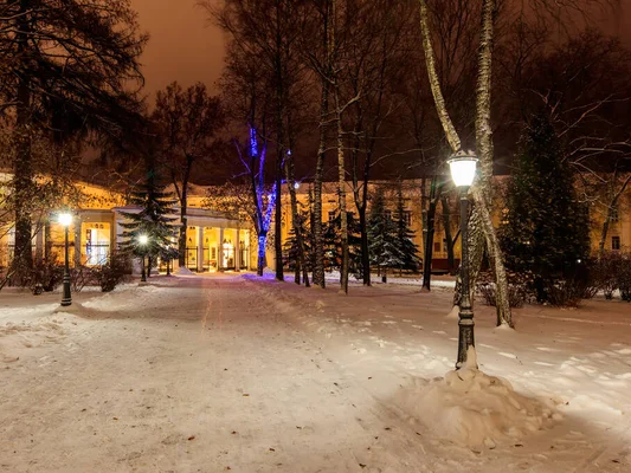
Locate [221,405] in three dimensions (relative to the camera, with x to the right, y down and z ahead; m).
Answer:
(-1.16, 2.10, 5.77)

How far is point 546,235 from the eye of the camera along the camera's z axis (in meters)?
16.3

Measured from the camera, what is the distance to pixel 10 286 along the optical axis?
68.4ft

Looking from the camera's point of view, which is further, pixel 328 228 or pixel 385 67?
pixel 328 228

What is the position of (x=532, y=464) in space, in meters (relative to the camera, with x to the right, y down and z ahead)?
(2.03, 2.14, 4.42)

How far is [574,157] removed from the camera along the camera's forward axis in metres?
25.3

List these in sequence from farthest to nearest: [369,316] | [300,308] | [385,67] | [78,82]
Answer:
[385,67]
[78,82]
[300,308]
[369,316]

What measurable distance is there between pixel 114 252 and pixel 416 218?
39.1 m

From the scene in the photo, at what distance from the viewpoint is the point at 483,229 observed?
36.7ft

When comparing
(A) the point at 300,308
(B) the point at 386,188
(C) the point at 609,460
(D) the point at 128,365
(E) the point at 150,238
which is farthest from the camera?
(B) the point at 386,188

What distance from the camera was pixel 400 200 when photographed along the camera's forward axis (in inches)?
1652

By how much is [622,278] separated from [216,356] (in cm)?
1823

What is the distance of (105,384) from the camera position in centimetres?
656

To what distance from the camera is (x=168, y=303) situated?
1740 cm

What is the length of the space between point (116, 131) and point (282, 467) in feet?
58.6

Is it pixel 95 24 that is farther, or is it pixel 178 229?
pixel 178 229

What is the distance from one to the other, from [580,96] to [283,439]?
931 inches

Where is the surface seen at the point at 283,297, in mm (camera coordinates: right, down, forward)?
(-1181, 2240, 17103)

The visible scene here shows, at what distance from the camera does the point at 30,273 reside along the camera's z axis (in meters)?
19.6

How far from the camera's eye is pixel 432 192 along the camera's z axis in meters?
22.3

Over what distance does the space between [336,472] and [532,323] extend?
30.2ft

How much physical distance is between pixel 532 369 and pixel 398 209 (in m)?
36.6
